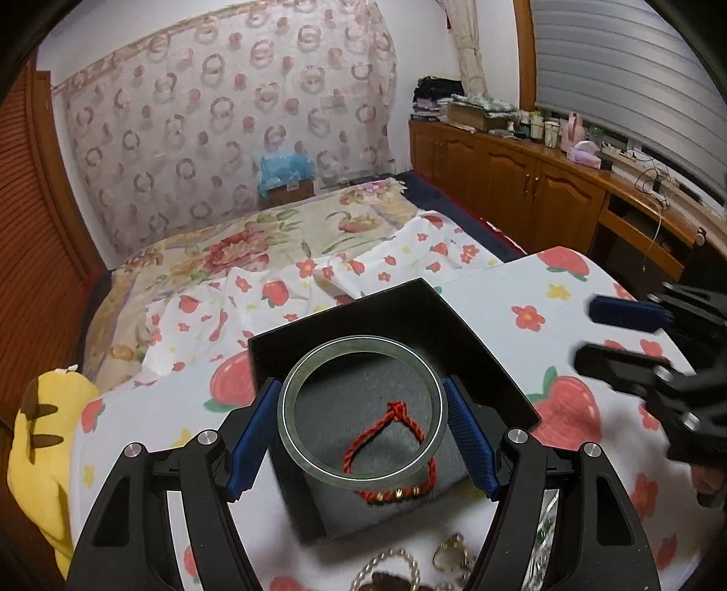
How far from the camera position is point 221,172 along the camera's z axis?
59.88 inches

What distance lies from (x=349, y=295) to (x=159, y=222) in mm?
1744

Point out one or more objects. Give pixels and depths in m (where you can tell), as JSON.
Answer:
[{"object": "pale green jade bangle", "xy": [364, 341]}, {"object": "silver chain", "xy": [391, 559]}, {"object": "open black box", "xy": [410, 295], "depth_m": 0.196}, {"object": "yellow plush toy", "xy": [41, 432]}, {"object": "red braided cord bracelet", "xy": [400, 408]}]

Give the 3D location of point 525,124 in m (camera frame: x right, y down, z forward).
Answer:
(0.987, -1.125, 1.208)

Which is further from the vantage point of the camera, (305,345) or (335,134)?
(335,134)

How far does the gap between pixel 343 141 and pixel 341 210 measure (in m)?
0.991

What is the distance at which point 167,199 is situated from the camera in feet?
4.729

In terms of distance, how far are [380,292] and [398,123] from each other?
2132 mm

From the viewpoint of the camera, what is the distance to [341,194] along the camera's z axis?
118.0cm

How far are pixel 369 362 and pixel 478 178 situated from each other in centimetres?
161.9

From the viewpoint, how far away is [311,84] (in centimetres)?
137.1

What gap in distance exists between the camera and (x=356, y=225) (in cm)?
98.9

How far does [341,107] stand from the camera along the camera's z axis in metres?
1.543

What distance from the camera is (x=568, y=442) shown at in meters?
0.145

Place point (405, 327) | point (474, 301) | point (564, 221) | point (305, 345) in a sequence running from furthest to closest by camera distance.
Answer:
point (564, 221) → point (474, 301) → point (405, 327) → point (305, 345)

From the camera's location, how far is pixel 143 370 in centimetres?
47.2

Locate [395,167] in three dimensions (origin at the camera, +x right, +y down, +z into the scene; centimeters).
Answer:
(24.3, -108.1, 192.4)

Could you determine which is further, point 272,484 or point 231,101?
point 231,101
